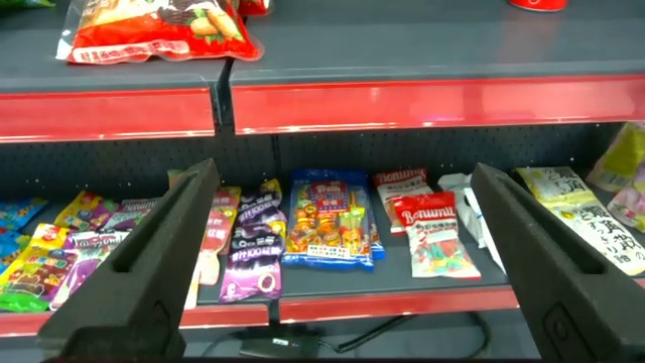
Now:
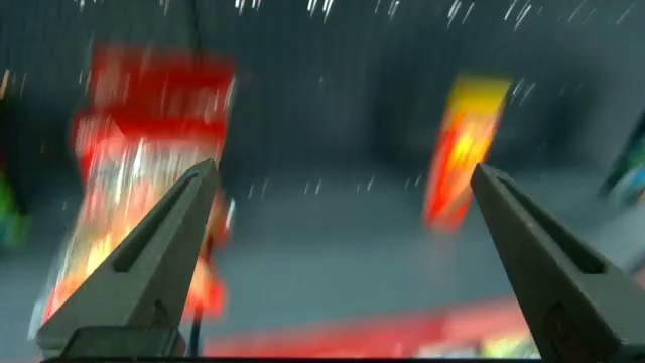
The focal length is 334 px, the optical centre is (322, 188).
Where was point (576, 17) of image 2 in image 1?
out of view
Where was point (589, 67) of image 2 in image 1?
out of view
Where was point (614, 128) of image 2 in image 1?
out of view
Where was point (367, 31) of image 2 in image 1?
out of view
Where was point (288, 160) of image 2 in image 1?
out of view
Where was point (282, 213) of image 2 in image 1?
out of view
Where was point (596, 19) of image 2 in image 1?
out of view
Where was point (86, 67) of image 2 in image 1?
out of view
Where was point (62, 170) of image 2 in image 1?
out of view
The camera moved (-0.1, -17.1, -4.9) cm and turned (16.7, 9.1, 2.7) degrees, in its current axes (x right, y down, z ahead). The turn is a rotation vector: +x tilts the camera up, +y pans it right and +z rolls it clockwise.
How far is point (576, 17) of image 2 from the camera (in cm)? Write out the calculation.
In image 1: out of view, so can't triangulate
Depth by eye ≈ 54.1 cm
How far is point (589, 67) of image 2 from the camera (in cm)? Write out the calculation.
In image 1: out of view, so can't triangulate
Depth by eye ≈ 59.8 cm
